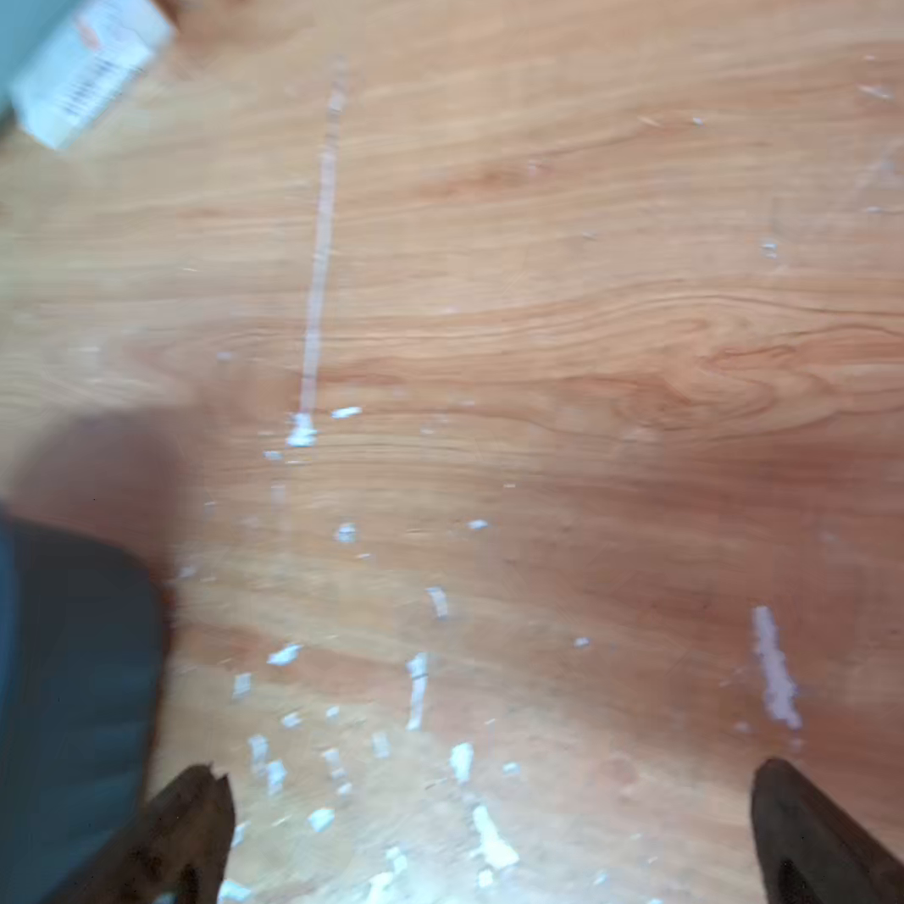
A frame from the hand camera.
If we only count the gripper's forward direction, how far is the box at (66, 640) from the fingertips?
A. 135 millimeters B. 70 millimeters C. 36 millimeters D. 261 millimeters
B.
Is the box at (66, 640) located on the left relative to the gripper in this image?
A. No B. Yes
B.
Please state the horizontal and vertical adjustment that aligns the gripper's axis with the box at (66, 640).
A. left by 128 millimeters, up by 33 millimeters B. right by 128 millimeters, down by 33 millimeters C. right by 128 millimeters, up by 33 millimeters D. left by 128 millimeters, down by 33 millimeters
D.
